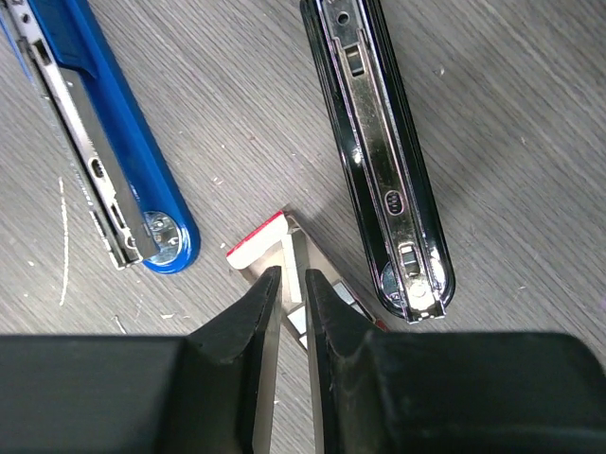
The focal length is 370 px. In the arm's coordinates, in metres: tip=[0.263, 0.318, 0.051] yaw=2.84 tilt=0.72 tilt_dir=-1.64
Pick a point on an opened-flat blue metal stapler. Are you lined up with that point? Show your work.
Opened-flat blue metal stapler: at (142, 217)
Spot straight below the gripper: (307, 255)
Offset right in the picture ≈ -0.077 m
Offset up in the picture ≈ 0.020 m
Picture right, in the arm's axes = (cos(yaw), sin(yaw)) = (cos(2.84), sin(2.84)) = (-0.955, 0.297)
Picture up, in the arm's axes = (-sin(yaw), cos(yaw)) = (-0.297, -0.955)
Move = offset right * picture right + offset up * picture up = -0.077 * (-0.955, 0.297) + 0.020 * (-0.297, -0.955) = (0.068, -0.042) m
Target = tip + move = (0.263, 0.318) + (0.068, -0.042) = (0.331, 0.276) m
Length of the move = sqrt(0.068^2 + (-0.042)^2) = 0.080 m
Lined up (within 0.02 m)? 0.080 >= 0.02, so no
